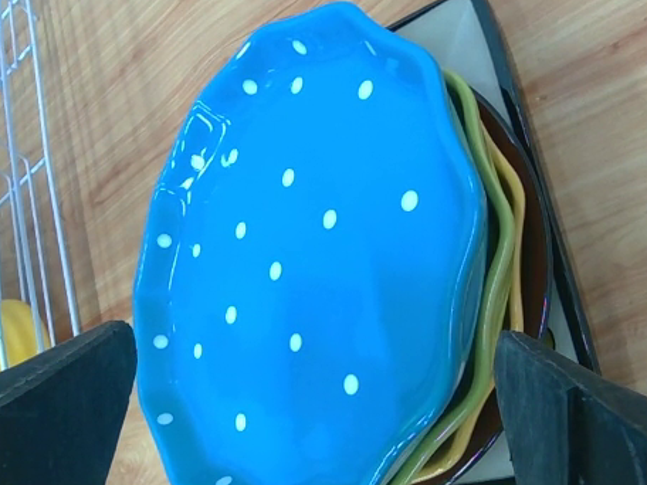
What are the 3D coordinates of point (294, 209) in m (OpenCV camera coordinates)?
(-0.011, -0.013, 0.241)

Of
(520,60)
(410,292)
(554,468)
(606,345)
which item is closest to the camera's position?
(554,468)

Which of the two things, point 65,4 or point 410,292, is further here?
point 65,4

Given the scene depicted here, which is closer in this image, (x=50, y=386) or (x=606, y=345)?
(x=50, y=386)

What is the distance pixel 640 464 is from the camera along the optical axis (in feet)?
0.247

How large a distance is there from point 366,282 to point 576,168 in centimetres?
11.2

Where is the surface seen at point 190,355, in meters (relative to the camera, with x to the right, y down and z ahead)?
(-0.061, 0.052, 0.279)

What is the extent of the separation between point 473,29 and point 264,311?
0.151 m

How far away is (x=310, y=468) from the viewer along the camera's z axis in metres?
0.206

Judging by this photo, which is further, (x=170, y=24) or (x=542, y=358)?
(x=170, y=24)

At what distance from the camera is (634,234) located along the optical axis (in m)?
0.234

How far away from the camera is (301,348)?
0.223m

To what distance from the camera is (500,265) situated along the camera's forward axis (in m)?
0.179

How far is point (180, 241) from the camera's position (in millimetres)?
300

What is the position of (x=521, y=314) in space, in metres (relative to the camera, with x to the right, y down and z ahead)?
(0.067, 0.024, 0.203)

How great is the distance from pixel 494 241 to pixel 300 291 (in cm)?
7.8

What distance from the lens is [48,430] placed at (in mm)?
106

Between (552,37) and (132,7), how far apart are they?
1.064ft

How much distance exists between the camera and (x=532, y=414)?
0.382 feet

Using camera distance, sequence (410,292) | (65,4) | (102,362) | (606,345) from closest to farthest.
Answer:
1. (102,362)
2. (410,292)
3. (606,345)
4. (65,4)

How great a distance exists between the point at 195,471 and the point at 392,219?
0.134 m

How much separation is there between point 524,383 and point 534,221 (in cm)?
10.4

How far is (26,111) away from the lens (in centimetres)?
53.8
